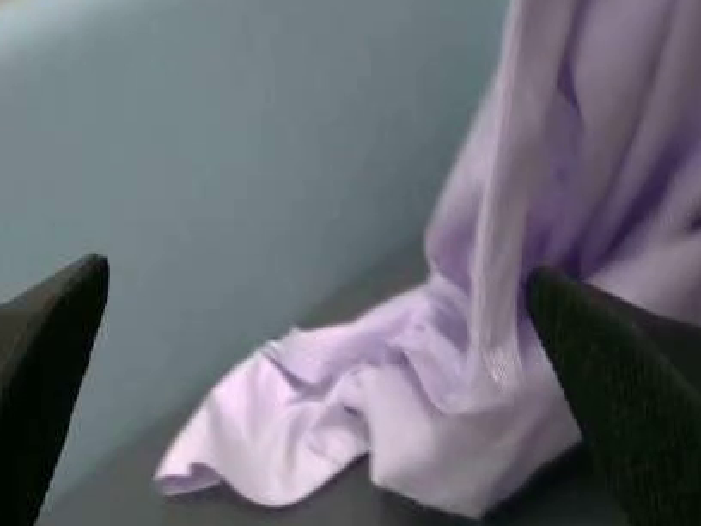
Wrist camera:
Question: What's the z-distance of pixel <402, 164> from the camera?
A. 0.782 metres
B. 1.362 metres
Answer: A

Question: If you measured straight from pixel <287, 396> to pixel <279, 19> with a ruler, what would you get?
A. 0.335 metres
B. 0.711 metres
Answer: A

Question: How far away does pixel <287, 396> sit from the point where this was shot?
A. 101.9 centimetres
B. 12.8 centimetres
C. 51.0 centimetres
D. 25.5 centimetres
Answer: C

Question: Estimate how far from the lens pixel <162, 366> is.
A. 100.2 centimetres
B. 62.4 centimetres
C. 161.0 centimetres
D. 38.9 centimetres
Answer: B

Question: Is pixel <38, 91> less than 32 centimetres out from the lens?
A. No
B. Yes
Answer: A

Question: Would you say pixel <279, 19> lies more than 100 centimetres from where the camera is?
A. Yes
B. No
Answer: B

